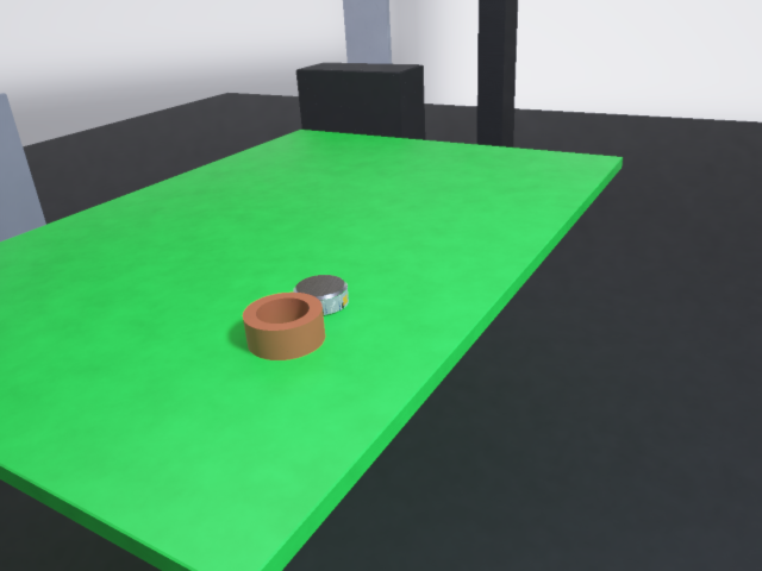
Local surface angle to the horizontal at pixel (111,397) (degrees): 0 deg
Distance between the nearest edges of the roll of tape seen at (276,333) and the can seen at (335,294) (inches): 0.5 inches
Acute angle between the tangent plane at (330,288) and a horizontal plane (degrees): 2 deg
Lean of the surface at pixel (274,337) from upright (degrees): 1 deg
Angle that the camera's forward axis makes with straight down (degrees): 64 deg
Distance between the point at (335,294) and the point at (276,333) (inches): 5.7 inches
